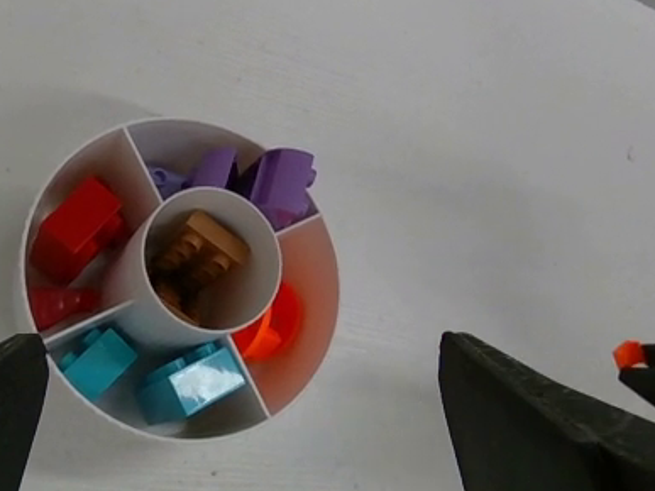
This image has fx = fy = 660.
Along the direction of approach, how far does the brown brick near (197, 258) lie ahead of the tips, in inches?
4.8 inches or so.
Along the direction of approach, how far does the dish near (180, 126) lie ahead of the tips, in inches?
6.6 inches or so.
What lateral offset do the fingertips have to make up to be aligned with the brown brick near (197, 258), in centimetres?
From here, 2.5 centimetres to the left.
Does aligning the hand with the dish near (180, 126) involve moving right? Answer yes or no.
No
